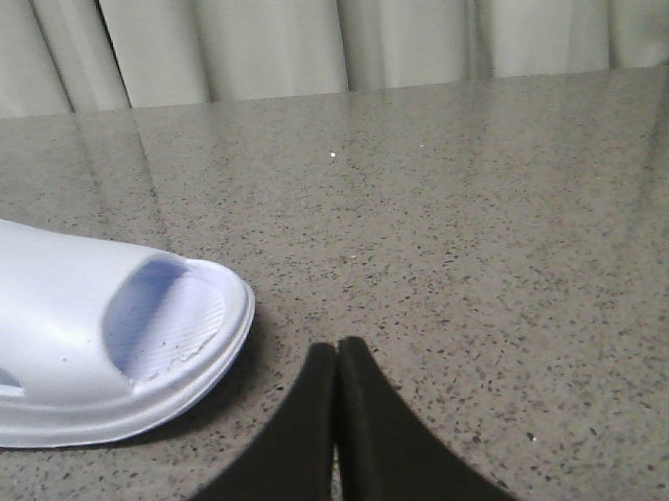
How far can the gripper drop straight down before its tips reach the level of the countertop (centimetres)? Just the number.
6.2
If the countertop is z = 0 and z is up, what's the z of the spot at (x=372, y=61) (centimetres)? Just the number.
2.7
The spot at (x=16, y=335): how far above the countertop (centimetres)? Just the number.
4.3
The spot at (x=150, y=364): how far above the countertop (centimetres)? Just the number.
1.9
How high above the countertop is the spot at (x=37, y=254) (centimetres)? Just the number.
5.0
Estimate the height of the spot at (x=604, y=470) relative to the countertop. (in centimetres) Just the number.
0.0
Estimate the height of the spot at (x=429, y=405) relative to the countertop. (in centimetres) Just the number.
0.0
